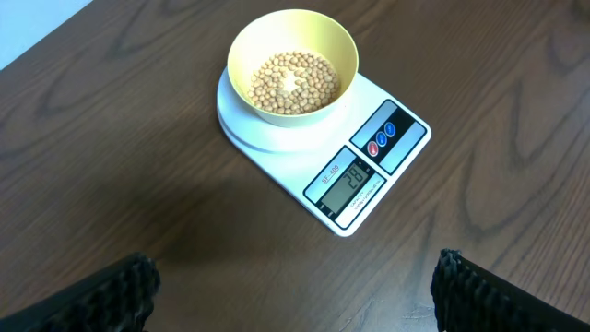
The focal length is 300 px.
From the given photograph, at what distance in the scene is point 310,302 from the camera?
0.902 feet

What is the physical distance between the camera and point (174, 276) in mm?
288

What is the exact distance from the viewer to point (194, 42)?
39.0 centimetres

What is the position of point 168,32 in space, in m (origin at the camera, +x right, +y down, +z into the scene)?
(-0.173, -0.179, 0.398)

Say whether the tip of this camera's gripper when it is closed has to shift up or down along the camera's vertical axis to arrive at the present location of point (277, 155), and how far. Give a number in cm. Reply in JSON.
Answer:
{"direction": "up", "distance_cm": 4.4}

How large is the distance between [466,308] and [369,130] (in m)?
0.243

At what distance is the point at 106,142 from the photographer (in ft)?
1.130

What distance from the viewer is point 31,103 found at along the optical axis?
0.368m

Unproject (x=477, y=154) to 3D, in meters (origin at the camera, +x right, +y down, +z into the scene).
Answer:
(0.192, -0.012, 0.318)

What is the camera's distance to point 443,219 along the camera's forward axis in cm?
29.5

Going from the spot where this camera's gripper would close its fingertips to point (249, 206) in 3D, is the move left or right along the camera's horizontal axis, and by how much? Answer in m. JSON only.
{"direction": "left", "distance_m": 0.049}

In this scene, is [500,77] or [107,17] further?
[107,17]

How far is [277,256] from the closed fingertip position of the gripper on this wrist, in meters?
0.203

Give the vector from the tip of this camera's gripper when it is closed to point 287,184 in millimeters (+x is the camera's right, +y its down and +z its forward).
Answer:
(-9, -15, 198)

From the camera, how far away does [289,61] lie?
1.025 ft

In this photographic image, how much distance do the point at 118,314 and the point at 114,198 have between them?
0.281m

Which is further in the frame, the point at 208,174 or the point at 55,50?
the point at 55,50

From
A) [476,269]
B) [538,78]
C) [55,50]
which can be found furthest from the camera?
[55,50]

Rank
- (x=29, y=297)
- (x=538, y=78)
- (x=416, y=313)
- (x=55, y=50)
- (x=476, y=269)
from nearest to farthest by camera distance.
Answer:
(x=476, y=269) → (x=416, y=313) → (x=29, y=297) → (x=538, y=78) → (x=55, y=50)

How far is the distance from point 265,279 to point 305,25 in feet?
0.825

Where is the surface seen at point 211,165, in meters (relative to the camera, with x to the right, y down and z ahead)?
(-0.094, -0.001, 0.327)

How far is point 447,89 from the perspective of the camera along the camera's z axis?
13.66 inches

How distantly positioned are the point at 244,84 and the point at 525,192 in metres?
0.303

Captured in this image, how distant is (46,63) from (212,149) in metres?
0.270

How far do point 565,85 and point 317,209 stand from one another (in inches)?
12.80

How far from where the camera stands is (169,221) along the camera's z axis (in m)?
0.308

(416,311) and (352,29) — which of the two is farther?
(352,29)
